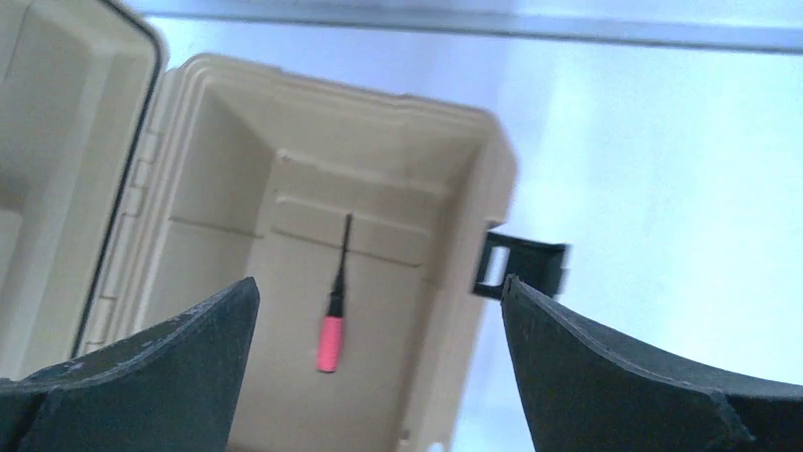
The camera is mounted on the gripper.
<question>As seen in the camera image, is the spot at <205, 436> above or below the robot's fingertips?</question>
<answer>below</answer>
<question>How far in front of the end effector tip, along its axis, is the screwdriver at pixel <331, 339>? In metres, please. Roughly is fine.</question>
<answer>0.11 metres</answer>
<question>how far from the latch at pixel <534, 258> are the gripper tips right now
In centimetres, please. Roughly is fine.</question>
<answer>19 centimetres</answer>
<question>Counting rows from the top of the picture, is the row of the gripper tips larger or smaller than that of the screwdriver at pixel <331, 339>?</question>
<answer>smaller</answer>
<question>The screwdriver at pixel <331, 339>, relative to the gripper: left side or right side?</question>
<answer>left</answer>
